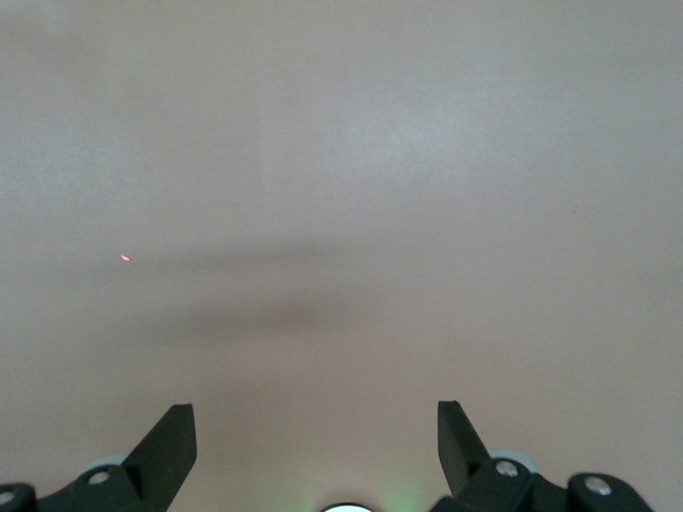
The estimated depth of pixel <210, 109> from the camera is 607 mm.
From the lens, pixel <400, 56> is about 587 mm away.
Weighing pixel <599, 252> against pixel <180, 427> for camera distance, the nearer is pixel <180, 427>.
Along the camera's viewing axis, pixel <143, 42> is 591 mm out.
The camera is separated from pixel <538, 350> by 667 mm.
